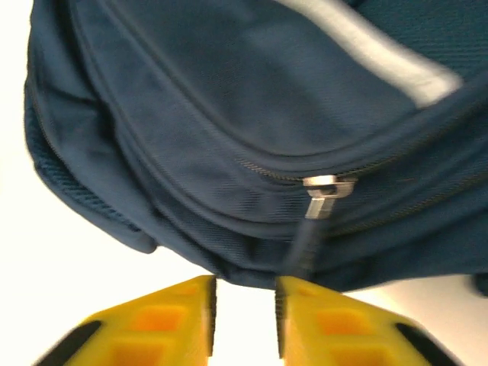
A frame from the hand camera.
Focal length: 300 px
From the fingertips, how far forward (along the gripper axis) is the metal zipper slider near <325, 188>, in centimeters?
That'd be 1.3 cm.
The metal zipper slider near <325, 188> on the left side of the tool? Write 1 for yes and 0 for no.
0
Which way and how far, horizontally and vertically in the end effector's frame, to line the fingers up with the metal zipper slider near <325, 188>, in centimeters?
It's 2.4 cm right and 2.9 cm up.
